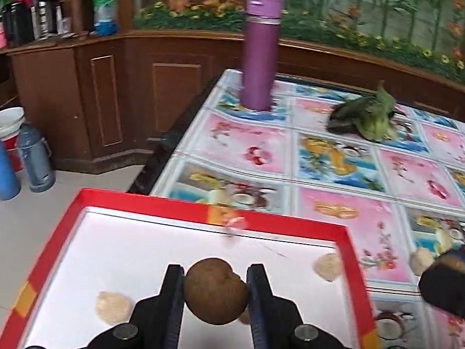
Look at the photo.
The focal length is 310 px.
**Would a computed width ratio of the purple bottle near (262,26) over the brown round fruit near (215,293) above one be a mistake?**
no

**If a second camera were placed far out along the first camera's view direction, facing back at it, which object would it see as more distant, the purple bottle near (262,26) or the brown round fruit near (215,293)?**
the brown round fruit

**Counting pixel rows from the top of the image, which of the brown round fruit near (215,293) or the purple bottle near (262,26) has the lower row index?**
the purple bottle

**When packing a bag, which of the purple bottle near (262,26) or the brown round fruit near (215,293) is the bulkier item to fit in?**
the purple bottle

